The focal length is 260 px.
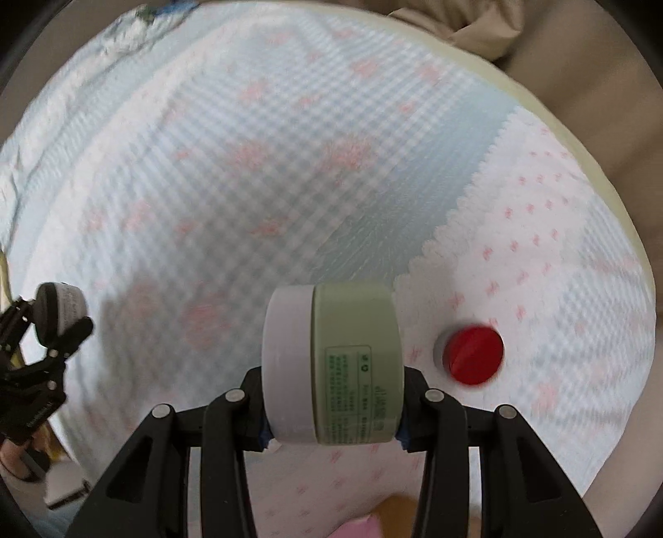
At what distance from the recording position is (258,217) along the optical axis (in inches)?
9.31

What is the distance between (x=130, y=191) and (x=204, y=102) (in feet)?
0.544

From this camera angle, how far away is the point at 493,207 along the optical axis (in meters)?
0.229

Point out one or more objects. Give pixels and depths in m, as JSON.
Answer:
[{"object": "red-capped small jar", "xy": [470, 355], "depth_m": 0.184}, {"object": "bedspread", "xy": [289, 165], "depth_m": 0.244}, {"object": "white lid", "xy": [289, 366], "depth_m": 0.078}]

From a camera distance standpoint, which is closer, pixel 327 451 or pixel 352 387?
pixel 352 387

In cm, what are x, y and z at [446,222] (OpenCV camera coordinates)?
(11.4, -6.0, 23.0)

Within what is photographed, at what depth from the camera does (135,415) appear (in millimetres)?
218

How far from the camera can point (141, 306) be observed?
0.748 ft

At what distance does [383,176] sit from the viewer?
239 mm

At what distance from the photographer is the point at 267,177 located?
24.2 cm

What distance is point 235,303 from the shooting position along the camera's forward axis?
0.226 metres

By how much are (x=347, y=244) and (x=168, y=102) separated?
38.2 cm

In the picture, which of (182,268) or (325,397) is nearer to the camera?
(325,397)

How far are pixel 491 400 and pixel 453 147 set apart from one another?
283mm

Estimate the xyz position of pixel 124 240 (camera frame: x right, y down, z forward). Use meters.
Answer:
(-0.262, -0.054, 0.239)

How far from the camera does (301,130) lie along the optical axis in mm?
251

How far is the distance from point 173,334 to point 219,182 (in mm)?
170
